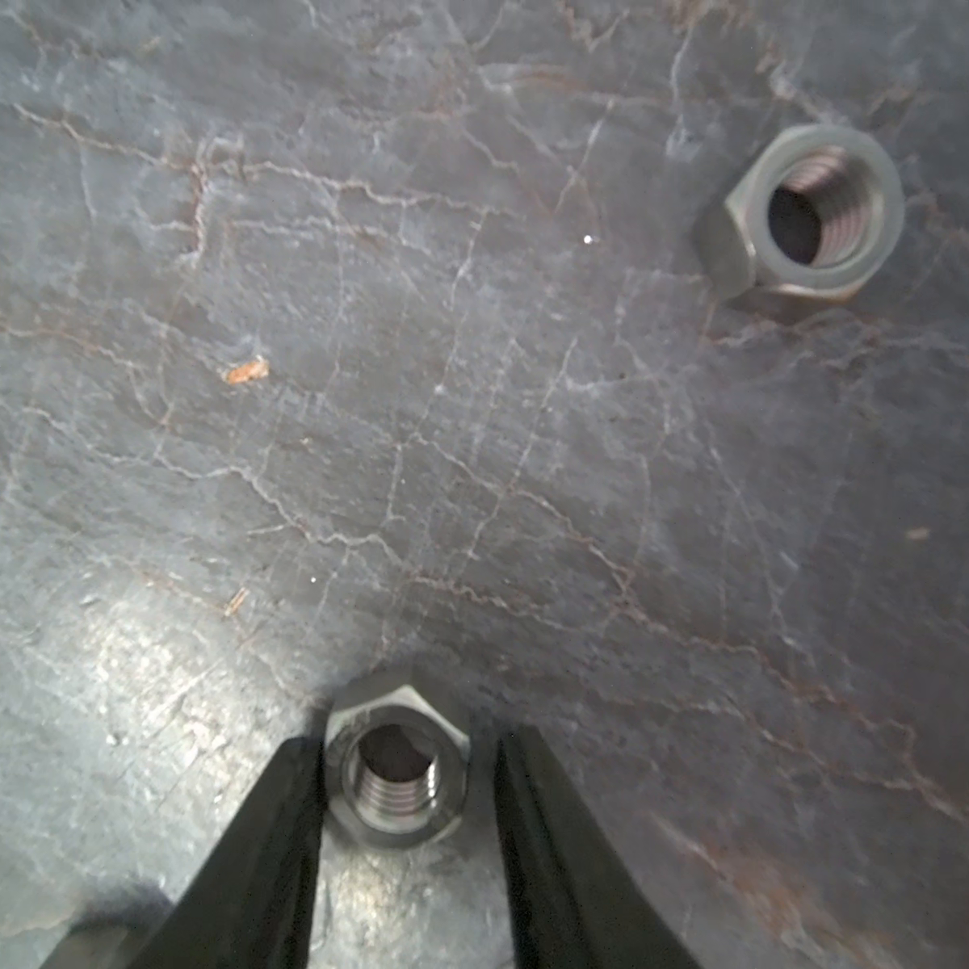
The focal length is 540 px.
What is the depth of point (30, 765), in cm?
10.3
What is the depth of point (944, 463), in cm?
9.4
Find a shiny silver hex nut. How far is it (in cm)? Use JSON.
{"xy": [802, 230], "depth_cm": 9.3}
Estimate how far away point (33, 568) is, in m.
0.10
